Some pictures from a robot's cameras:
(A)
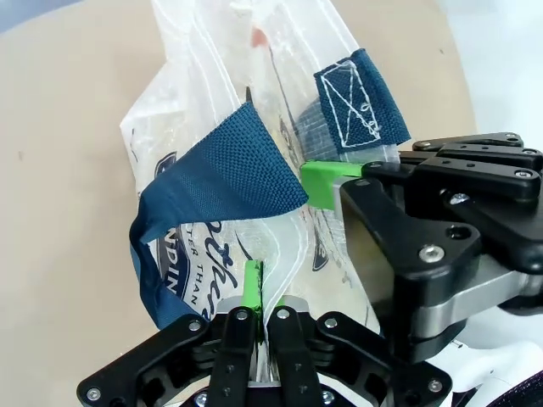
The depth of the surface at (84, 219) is 33.2 cm.
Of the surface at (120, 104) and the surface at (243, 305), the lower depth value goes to the surface at (243, 305).
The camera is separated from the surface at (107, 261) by 34.7 cm.
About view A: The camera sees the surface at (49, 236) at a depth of 31.7 cm.
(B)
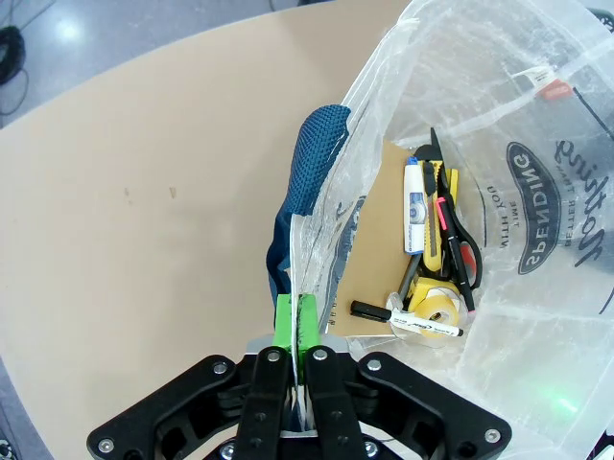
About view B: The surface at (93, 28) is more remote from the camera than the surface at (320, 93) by 76.0 cm.
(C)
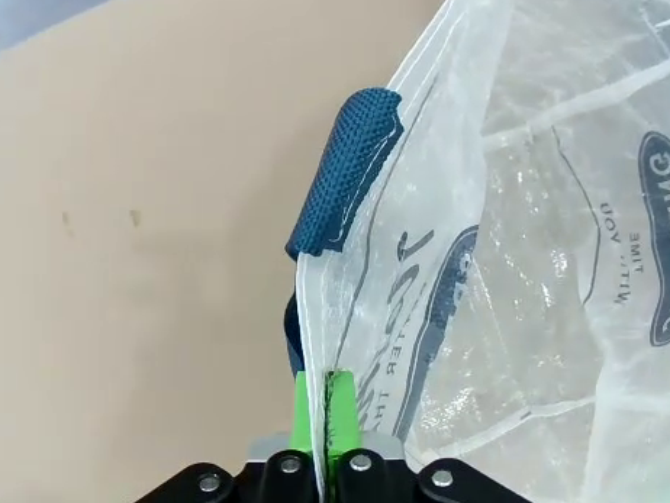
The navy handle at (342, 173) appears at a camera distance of 13.1 cm.
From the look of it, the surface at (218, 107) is 39.0 cm from the camera.
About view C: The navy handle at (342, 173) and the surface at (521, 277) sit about 25.8 cm from each other.
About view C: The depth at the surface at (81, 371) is 37.7 cm.
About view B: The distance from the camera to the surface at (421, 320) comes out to 33.8 cm.
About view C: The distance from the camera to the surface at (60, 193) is 37.9 cm.
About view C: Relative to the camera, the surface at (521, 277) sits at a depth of 35.1 cm.
